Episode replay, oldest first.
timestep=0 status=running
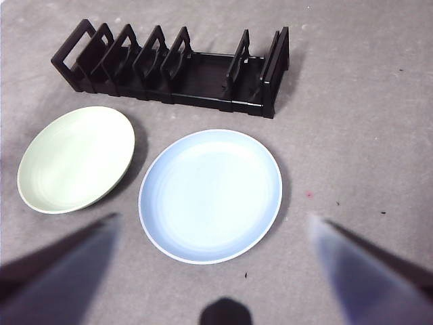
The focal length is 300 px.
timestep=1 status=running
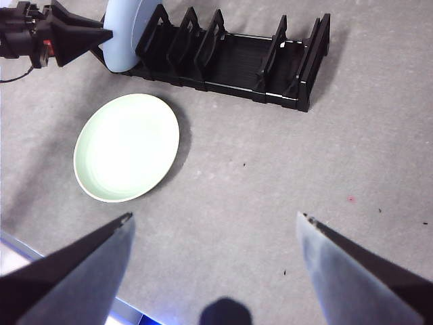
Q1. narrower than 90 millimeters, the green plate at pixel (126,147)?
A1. no

